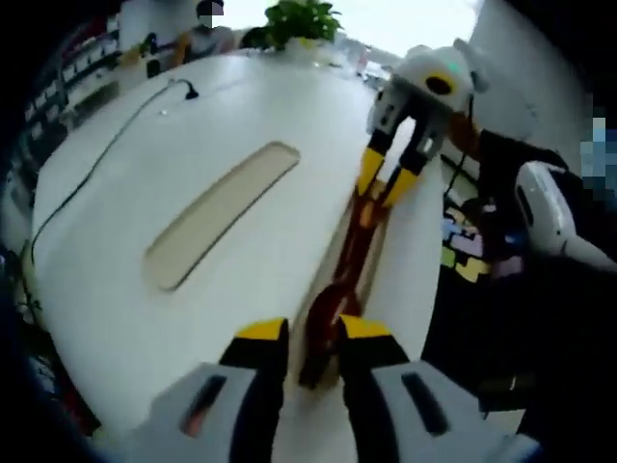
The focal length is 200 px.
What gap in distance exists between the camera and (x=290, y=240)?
0.660 feet

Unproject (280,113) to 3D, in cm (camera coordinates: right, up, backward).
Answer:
(-6.7, 22.7, -34.6)

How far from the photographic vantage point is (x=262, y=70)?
1.756ft

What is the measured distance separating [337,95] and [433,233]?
454 millimetres

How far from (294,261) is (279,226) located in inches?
1.68

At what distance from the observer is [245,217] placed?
206 millimetres

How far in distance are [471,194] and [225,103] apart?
228.7 centimetres

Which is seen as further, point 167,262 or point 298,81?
point 298,81

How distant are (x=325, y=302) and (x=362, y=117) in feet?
1.38

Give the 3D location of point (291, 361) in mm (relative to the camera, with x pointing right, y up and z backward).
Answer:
(-18, -107, -138)

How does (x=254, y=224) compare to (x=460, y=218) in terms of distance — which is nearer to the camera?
(x=254, y=224)

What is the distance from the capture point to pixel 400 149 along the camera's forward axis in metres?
0.36

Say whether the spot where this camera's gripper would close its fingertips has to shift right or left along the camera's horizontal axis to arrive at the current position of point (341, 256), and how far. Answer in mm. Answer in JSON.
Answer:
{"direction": "right", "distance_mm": 30}

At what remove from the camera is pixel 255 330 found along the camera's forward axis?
88mm

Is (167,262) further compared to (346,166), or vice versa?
(346,166)

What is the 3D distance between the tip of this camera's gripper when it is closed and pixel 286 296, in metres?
0.05

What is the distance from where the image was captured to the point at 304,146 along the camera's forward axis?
29.4 centimetres

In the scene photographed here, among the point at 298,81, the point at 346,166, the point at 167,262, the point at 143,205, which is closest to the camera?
the point at 167,262

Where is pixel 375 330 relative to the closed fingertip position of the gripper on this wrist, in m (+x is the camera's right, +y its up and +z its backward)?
(0.035, -0.003, 0.031)

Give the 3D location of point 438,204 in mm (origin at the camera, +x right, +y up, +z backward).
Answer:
(202, 39, -284)

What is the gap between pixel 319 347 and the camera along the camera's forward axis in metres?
0.13

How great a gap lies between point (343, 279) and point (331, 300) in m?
0.04

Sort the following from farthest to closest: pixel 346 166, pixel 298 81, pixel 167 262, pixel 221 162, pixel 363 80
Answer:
pixel 363 80, pixel 298 81, pixel 346 166, pixel 221 162, pixel 167 262

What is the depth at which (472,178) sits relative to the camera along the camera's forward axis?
1824mm

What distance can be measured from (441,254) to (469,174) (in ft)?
8.04

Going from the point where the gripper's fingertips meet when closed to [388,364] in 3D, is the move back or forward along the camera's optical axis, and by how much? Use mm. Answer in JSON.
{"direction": "back", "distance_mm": 59}

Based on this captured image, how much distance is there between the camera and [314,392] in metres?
0.13
